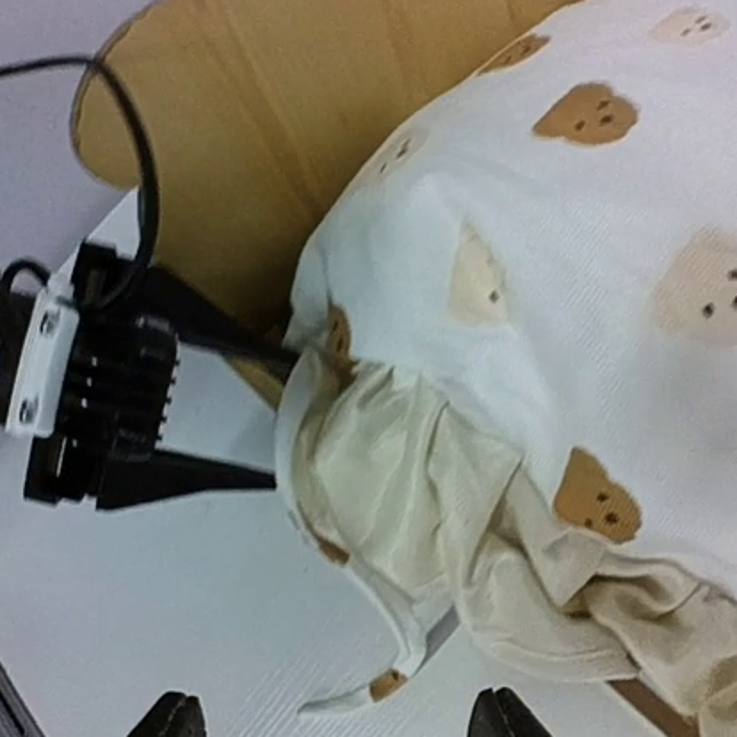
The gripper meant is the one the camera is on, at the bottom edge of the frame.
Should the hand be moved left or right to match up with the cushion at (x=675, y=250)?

Right.

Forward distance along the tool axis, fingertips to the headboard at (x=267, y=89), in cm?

About 22.8 centimetres.

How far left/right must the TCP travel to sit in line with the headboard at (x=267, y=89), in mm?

Left by 30 millimetres.

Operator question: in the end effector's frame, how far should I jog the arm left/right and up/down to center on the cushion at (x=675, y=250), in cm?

Right by 9.6 centimetres; up by 6.1 centimetres.

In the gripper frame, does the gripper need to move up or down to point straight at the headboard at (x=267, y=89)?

Up.

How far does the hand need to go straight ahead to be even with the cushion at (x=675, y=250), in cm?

About 9.5 centimetres.

